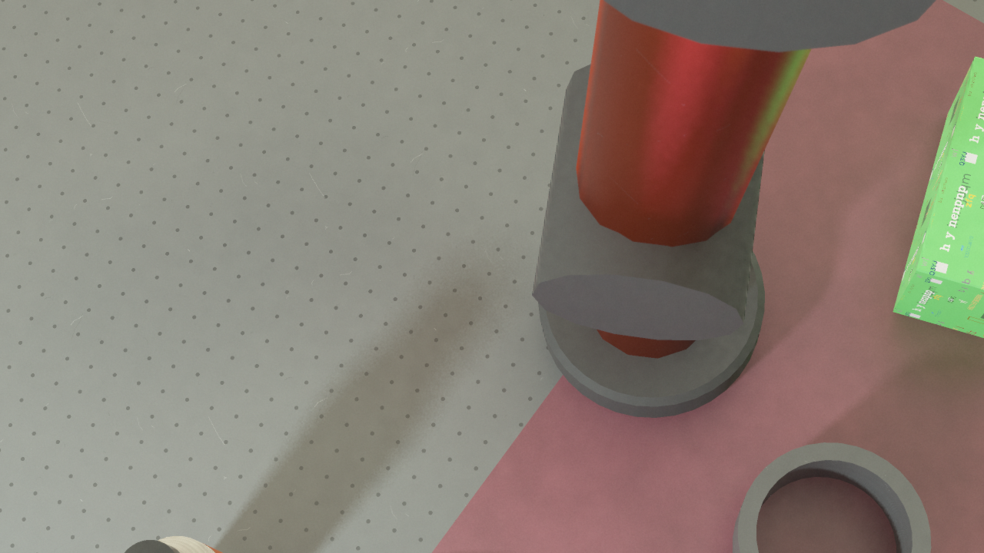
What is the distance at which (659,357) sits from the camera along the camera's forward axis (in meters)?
0.775

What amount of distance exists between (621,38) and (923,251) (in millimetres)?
336

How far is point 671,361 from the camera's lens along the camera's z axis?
775mm

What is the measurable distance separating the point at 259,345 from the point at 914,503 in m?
0.367

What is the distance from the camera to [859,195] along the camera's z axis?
830 millimetres

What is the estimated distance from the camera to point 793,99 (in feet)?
2.795

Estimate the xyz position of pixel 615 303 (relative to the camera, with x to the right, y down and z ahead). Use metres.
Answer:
(0.054, 0.012, 0.640)

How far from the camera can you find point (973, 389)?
79.0 centimetres

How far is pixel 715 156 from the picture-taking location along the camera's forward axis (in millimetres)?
510

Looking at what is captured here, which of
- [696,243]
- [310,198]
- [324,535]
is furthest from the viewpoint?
[310,198]

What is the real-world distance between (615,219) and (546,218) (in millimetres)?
64

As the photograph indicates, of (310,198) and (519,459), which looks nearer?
(519,459)

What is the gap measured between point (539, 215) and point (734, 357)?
0.147m

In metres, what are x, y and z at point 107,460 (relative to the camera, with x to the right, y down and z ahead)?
(-0.216, 0.104, 0.826)

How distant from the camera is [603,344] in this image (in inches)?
30.78

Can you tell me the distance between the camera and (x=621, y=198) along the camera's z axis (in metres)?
0.570

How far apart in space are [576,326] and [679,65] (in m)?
0.354

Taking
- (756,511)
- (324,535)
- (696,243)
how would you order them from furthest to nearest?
(324,535) > (756,511) > (696,243)

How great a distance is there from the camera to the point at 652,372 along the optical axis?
0.774m

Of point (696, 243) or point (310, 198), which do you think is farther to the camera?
point (310, 198)

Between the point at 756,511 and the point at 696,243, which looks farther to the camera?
the point at 756,511

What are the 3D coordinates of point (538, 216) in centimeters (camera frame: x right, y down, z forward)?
(2.7, -3.5, 84.6)

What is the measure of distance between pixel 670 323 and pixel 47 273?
402 millimetres
